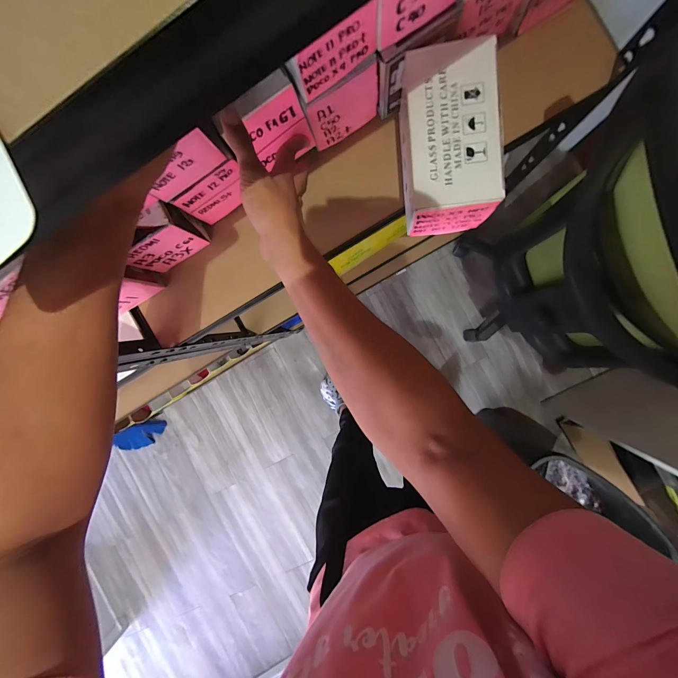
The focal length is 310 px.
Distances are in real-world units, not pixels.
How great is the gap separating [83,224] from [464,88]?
1.214ft

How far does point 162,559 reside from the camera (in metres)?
1.431

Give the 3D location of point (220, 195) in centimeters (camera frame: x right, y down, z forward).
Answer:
(-16.0, -19.2, 41.1)

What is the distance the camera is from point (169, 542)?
140.9cm

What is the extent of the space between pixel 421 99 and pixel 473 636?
456 mm

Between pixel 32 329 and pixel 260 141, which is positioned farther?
pixel 260 141

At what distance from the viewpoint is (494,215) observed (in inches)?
48.39

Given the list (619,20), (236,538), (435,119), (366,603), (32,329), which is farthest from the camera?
(236,538)

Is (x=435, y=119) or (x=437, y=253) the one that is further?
(x=437, y=253)

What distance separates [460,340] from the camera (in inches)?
47.64

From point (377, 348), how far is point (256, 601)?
1.636 meters

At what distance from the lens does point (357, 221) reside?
44.6 centimetres

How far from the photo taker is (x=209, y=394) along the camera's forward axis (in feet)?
4.487

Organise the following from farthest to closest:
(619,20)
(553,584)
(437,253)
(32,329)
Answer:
(437,253), (619,20), (32,329), (553,584)

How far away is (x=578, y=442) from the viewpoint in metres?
1.106

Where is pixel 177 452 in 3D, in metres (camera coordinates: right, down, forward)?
(-0.739, 0.519, 1.397)

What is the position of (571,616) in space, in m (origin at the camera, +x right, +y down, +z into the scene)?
(0.113, 0.135, 0.149)

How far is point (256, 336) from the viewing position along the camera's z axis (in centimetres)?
83.3

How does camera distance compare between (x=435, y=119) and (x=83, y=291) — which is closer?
(x=83, y=291)

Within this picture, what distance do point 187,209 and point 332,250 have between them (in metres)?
0.201

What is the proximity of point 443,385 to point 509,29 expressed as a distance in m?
0.459

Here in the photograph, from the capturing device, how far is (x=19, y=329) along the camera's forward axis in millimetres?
192

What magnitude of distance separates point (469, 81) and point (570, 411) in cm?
107.9
